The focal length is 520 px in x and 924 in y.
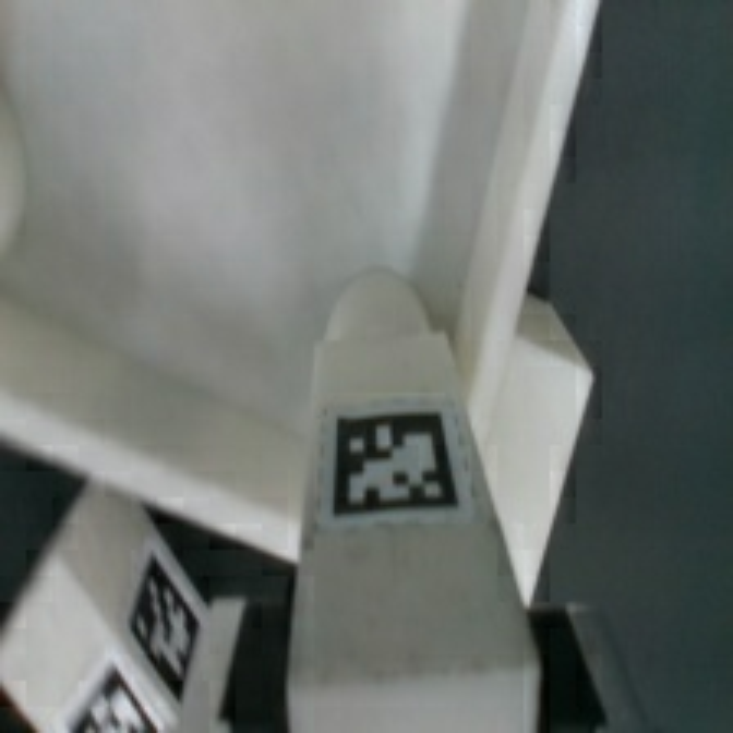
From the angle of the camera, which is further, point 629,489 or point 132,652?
point 629,489

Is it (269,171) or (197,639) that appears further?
(197,639)

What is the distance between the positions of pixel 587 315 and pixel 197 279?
0.367ft

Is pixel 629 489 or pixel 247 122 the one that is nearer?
pixel 247 122

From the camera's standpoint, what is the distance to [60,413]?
13.0 centimetres

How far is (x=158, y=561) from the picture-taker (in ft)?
0.524

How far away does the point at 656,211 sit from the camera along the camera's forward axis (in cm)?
14.7

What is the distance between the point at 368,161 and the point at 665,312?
9.2cm

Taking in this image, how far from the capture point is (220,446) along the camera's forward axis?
0.143m

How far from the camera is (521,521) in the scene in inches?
5.13

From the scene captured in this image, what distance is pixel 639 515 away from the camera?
168mm

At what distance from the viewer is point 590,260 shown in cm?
14.9

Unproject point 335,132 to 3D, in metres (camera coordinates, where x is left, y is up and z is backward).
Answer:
(0.009, 0.034, -0.135)

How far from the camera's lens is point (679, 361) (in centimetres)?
15.7

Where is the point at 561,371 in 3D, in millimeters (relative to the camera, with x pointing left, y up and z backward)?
(-45, -1, -122)

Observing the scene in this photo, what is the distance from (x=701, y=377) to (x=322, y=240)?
118mm

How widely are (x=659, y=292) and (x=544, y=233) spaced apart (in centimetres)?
3.7

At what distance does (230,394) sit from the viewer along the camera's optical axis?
0.150m

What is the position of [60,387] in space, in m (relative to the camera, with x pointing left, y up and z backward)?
(0.081, -0.004, -0.134)

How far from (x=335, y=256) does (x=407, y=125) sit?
28 mm
